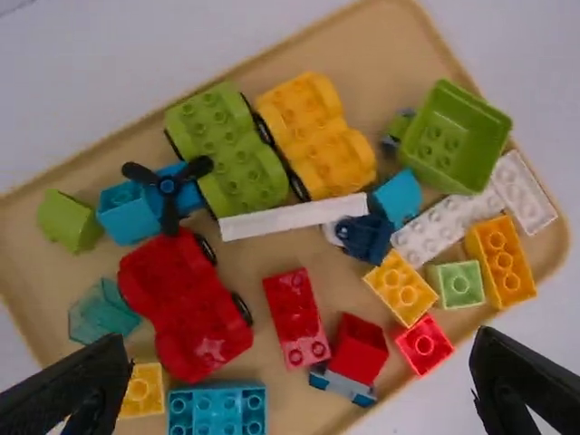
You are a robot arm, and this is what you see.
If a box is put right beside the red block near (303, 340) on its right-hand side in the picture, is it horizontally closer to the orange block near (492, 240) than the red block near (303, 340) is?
yes
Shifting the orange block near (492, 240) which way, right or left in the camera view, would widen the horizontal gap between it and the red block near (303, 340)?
right
